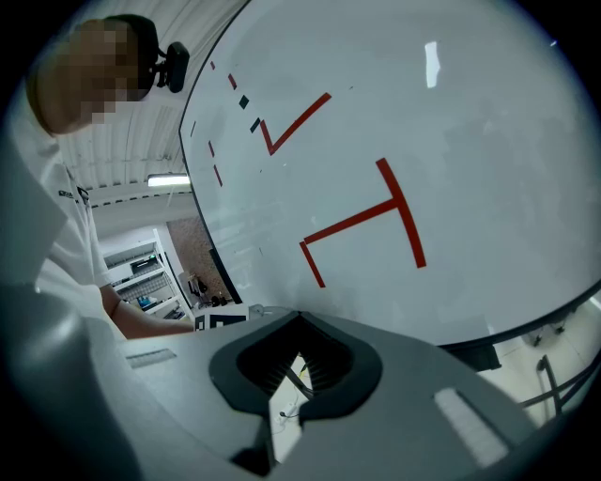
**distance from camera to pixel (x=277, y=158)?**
From the viewpoint of this photo, pixel (x=277, y=158) is 19.0cm away.

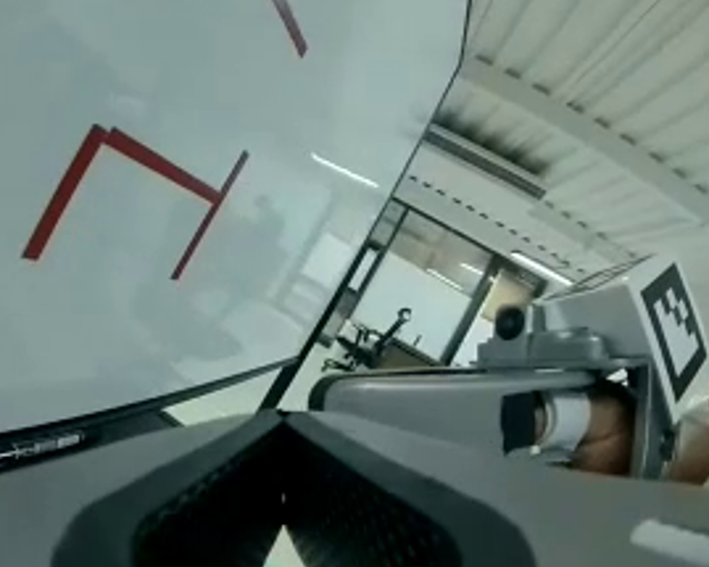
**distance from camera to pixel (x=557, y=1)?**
From the viewpoint of this photo, pixel (x=557, y=1) is 176.7cm away.

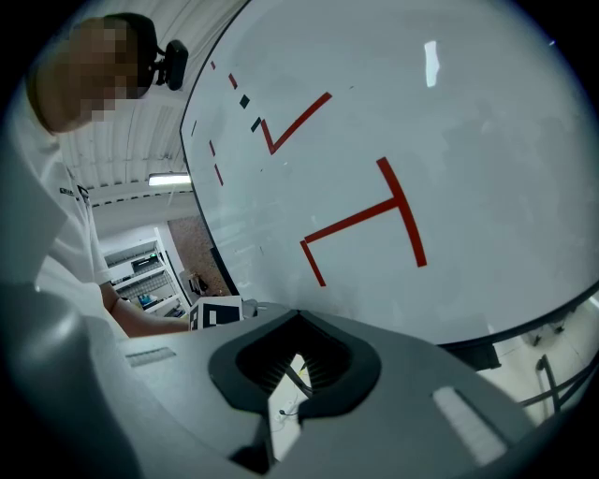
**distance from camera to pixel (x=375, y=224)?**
From the viewpoint of this photo, pixel (x=375, y=224) is 14.5cm away.

